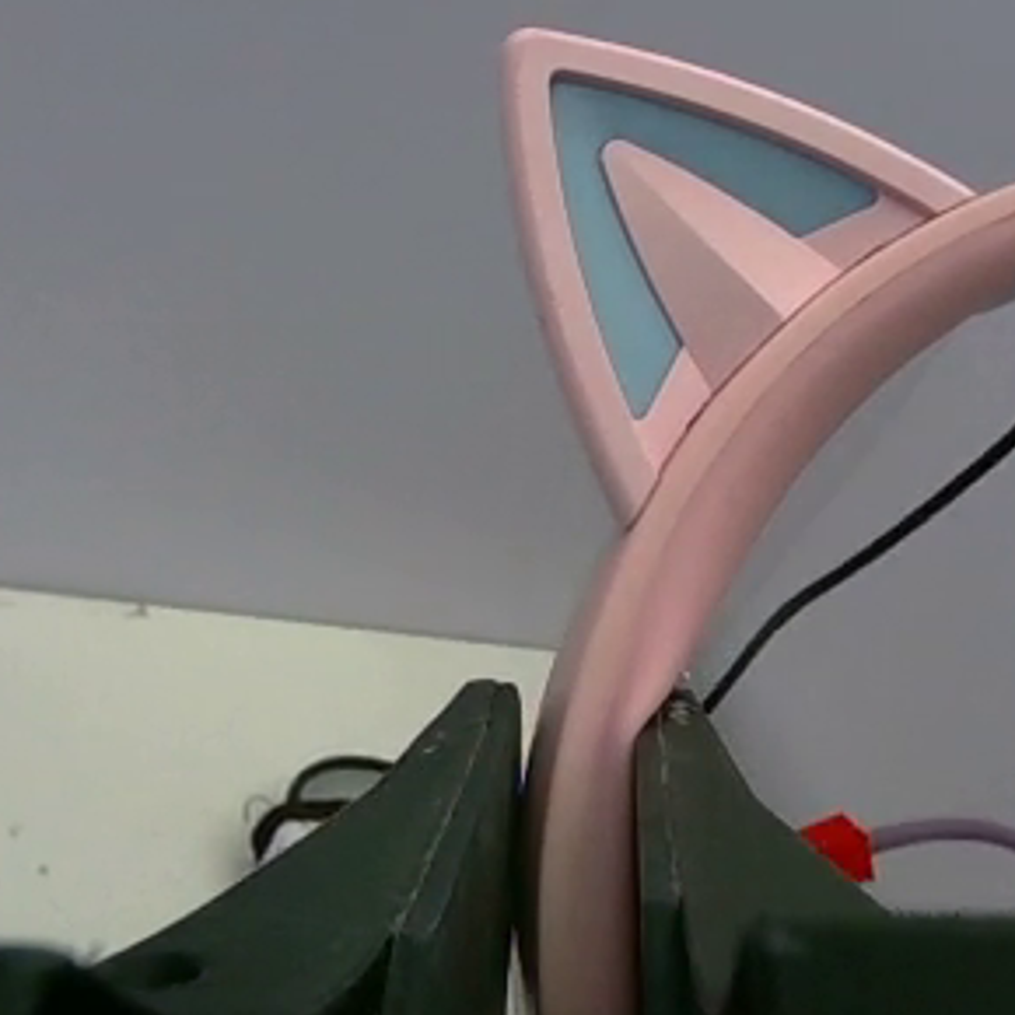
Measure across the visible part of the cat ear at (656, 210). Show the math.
Actual size: about 3.9 cm
Edge pixels: (507, 54), (771, 329)
Apparent size = sqrt((771 - 507)^2 + (329 - 54)^2) = 381 px
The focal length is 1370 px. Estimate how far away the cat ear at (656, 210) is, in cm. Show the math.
Distance = focal length * actual size / apparent size = 1370 * 3.9 / 381 = 14.0 cm
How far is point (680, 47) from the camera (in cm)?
75.6
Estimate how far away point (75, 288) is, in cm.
70.5
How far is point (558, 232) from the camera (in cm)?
13.8
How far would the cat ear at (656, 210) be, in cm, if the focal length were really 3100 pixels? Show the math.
Distance = focal length * actual size / apparent size = 3100 * 3.9 / 381 = 31.7 cm
